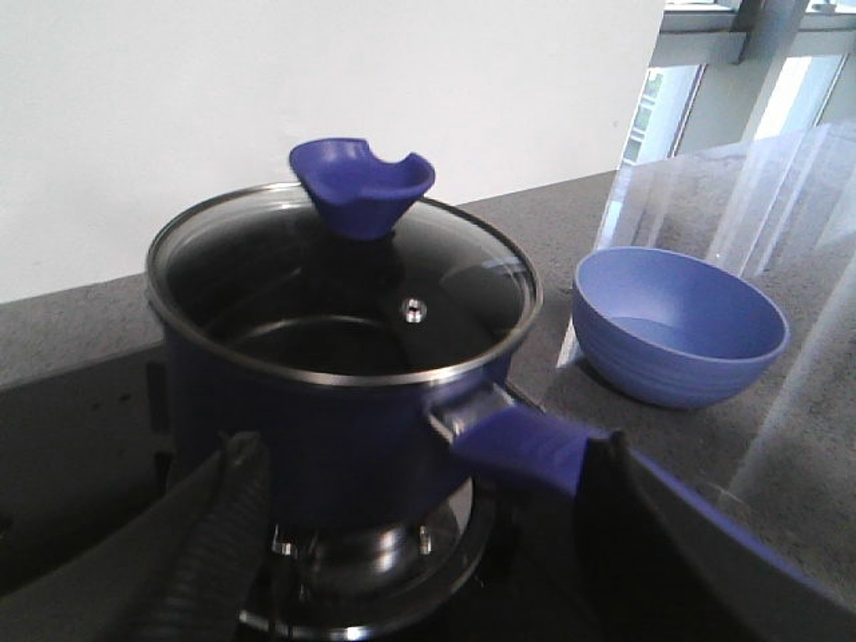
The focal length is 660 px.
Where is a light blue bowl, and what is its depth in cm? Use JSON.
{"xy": [676, 331], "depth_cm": 51.0}
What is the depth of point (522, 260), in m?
0.313
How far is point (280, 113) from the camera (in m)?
0.516
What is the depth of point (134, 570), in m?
0.071
